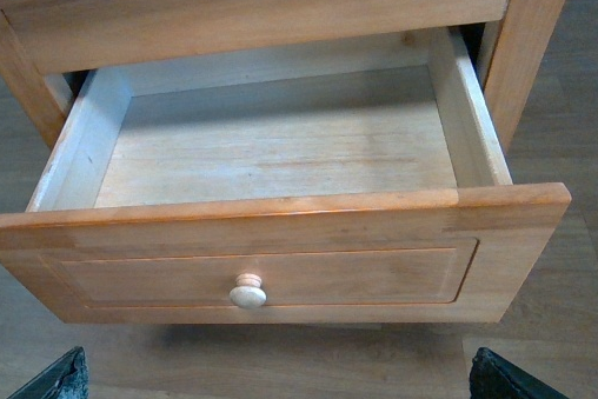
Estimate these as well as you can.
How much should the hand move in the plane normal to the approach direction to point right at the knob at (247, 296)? right: 0.2 cm, down: 11.3 cm
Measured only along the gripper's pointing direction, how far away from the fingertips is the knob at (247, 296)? 18.4 cm
